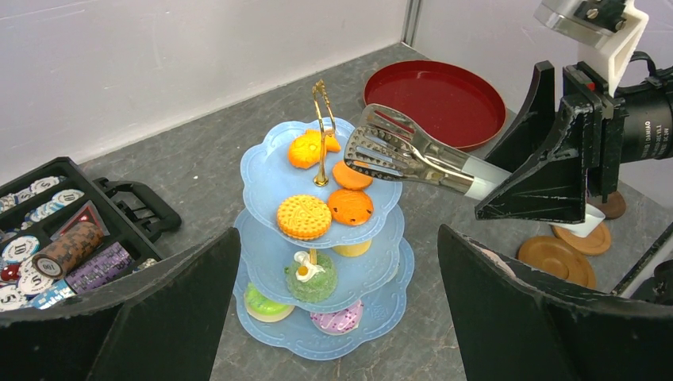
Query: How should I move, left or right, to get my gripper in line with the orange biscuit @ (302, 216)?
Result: left
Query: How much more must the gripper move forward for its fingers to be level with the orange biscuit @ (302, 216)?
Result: ~9.4 cm
